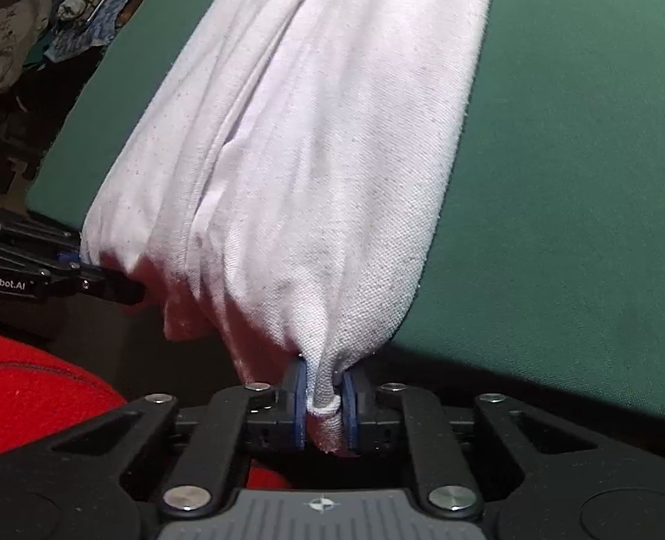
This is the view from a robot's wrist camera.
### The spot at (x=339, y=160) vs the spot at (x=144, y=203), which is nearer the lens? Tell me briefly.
The spot at (x=339, y=160) is the nearer one.

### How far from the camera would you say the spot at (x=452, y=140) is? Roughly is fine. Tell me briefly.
I'd estimate 16 cm.

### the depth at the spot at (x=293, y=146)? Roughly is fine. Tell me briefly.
19 cm or so.

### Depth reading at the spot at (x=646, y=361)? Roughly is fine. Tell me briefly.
10 cm from the camera.

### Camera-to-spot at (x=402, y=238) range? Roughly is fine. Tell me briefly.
The spot at (x=402, y=238) sits about 15 cm away.

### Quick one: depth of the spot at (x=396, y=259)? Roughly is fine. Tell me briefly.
The depth is 15 cm.

